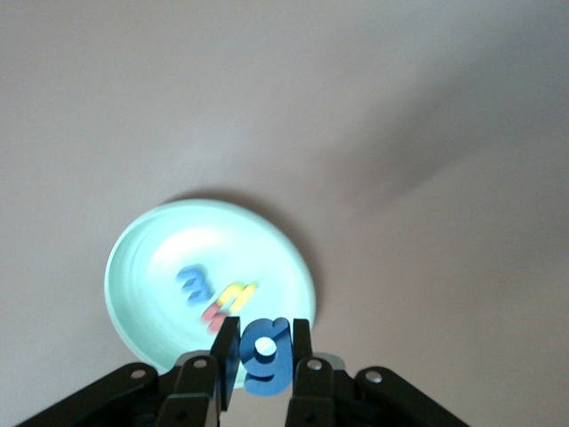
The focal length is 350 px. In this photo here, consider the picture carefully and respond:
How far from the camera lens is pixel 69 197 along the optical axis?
1.082 feet

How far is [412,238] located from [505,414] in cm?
23.1

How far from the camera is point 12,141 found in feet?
1.041

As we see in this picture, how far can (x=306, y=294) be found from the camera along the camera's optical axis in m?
0.313

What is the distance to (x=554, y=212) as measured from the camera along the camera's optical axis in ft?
0.959

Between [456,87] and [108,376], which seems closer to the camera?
[108,376]

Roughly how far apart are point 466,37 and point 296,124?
14.4 centimetres

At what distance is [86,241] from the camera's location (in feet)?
1.127

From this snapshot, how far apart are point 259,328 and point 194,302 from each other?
0.217 metres

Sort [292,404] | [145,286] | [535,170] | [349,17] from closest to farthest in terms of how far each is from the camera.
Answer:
[292,404], [349,17], [535,170], [145,286]

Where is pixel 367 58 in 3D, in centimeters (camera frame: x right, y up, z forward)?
(6.3, 12.5, 26.8)

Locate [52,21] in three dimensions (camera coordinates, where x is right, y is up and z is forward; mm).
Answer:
(-193, 161, 281)

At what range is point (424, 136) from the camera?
0.283 m

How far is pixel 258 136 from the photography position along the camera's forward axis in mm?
295

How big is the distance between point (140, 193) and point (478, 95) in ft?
0.991

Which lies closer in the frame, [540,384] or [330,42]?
[330,42]

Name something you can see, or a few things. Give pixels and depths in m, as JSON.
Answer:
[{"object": "green plate", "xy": [268, 253], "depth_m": 0.321}]

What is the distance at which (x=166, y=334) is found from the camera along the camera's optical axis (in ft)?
1.180
